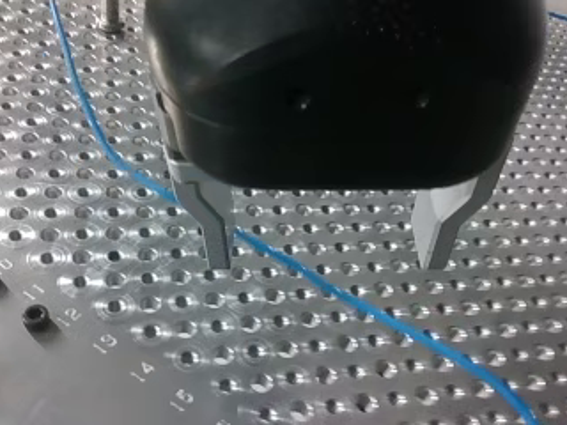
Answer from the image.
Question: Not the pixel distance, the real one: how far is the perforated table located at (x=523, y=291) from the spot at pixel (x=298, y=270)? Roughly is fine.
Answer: 124 millimetres

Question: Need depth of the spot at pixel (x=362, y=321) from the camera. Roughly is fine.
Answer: 253 millimetres

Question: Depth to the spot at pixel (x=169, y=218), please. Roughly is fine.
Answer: 272 millimetres

